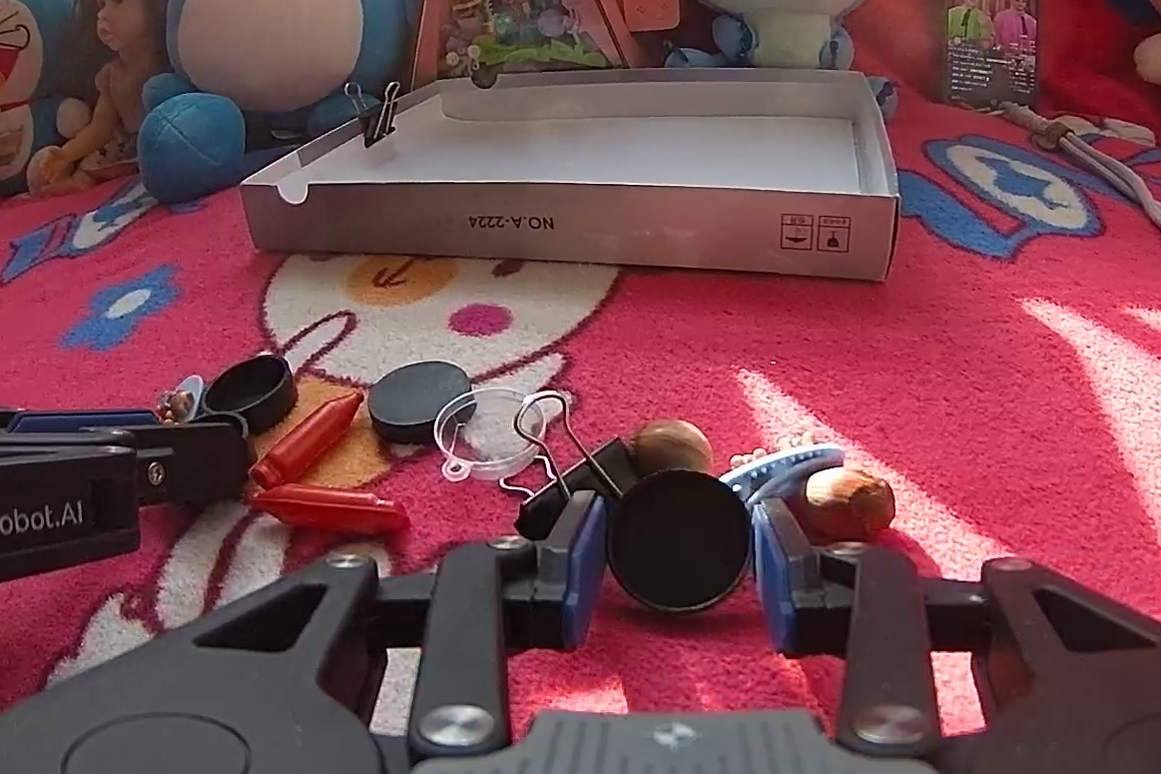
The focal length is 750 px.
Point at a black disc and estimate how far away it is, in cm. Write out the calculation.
Pixel: (677, 532)
Edge pixels: (679, 468), (679, 612)
Size in the image = 612 - 468 = 144 px
Physical size ≈ 3.0 cm
Depth = focal length * physical size / size in the image = 750 * 3.0 / 144 = 15.6 cm
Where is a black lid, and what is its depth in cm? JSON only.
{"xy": [256, 387], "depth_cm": 22.1}
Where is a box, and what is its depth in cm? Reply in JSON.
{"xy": [522, 154], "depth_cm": 42.8}
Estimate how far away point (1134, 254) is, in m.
0.30
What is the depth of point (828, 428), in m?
0.21
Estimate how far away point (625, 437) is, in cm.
21.4
